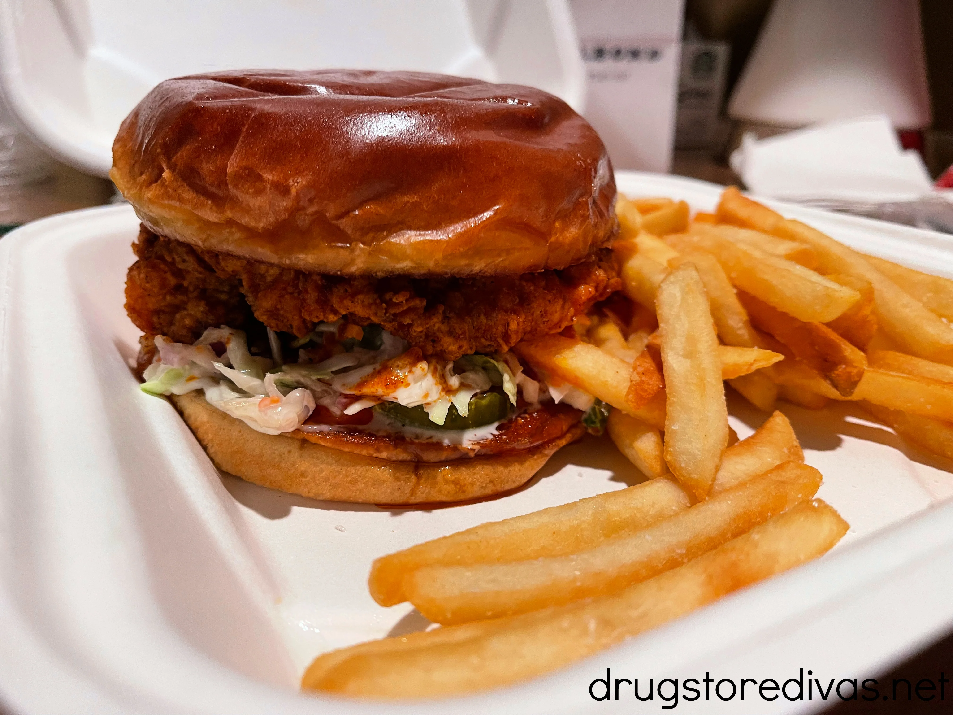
Give me the depth of the bottom bun located at column 354, row 469. Give it in cm. Reply in plain English.

The distance from the camera to the bottom bun located at column 354, row 469 is 18.6 cm.

Checking: how far is the golden french fry located at column 576, row 621 from the white paper napkin located at column 833, row 165? Give it in cm. Reply in plain English.

Straight-line distance, the golden french fry located at column 576, row 621 to the white paper napkin located at column 833, row 165: 36.7 cm.

Does the white paper napkin located at column 833, row 165 sit beyond the 70 cm mark from the camera?

no

Estimate the camera's range to the top bun located at column 370, row 172. Give it in cm. Reply in plain English.

The top bun located at column 370, row 172 has a depth from the camera of 16.3 cm.

Of the two, point column 510, row 258 and the golden french fry located at column 576, row 621, which one is farther back? Reply in plain English.

Checking point column 510, row 258 against the golden french fry located at column 576, row 621, the farther from the camera turns out to be point column 510, row 258.

Please estimate how far the bottom bun located at column 354, row 469 lies from the breaded chicken patty located at column 362, row 300. Give it in cm. Reply in plain English.

The vector from the bottom bun located at column 354, row 469 to the breaded chicken patty located at column 362, row 300 has a length of 3.9 cm.

Distance of the top bun located at column 370, row 172 relative to point column 105, row 579? Give it in cm. Reply in plain English.

From point column 105, row 579 to the top bun located at column 370, row 172 it is 8.6 cm.

